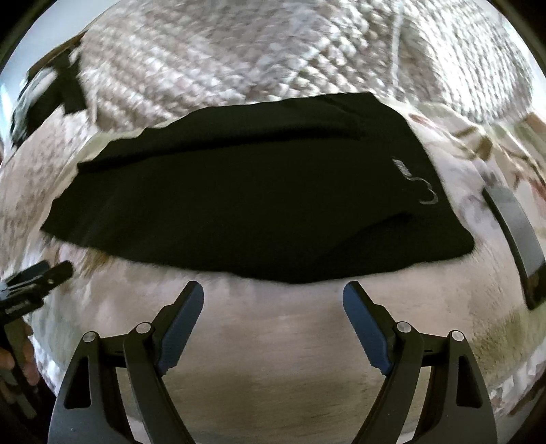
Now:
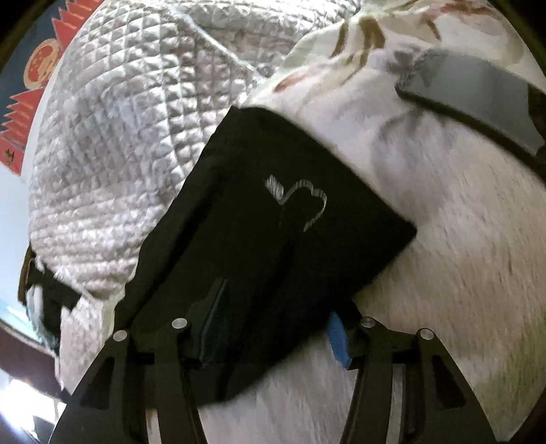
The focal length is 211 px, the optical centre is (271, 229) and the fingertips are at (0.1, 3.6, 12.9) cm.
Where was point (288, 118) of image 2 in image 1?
[419, 140]
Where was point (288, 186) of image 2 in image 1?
[414, 175]
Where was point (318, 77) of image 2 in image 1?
[441, 138]
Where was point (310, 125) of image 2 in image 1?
[432, 158]
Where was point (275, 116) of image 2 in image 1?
[411, 131]
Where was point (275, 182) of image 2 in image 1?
[402, 165]
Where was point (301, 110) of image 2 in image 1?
[428, 145]
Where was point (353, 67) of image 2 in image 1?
[464, 154]
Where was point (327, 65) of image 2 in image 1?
[448, 137]
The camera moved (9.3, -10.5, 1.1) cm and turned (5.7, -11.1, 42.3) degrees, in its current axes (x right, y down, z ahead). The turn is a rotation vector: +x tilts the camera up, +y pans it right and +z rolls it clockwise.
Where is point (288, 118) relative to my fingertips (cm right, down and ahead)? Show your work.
Same point in image 1: (419, 140)
Lens distortion: too large to triangulate
Depth by eye ≈ 19.3 cm
Right of the camera ≈ 1.7 cm
Down from the camera ≈ -11.3 cm
Offset = (right, down, depth) - fingertips = (1.7, -11.3, 19.3) - (0.1, 3.6, 12.9) = (1.6, -14.9, 6.4) cm
Between the fingers? no
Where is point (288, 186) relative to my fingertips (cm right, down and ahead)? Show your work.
Same point in image 1: (414, 175)
Lens distortion: too large to triangulate
Depth by eye ≈ 14.8 cm
Right of the camera = (x - centre x) · depth / focal length = (288 - 271) · 14.8 / 211 = 1.2 cm
Down from the camera = (y - centre y) · depth / focal length = (186 - 229) · 14.8 / 211 = -3.0 cm
Offset = (right, down, depth) - fingertips = (1.2, -3.0, 14.8) - (0.1, 3.6, 12.9) = (1.1, -6.6, 1.9) cm
Between the fingers? no
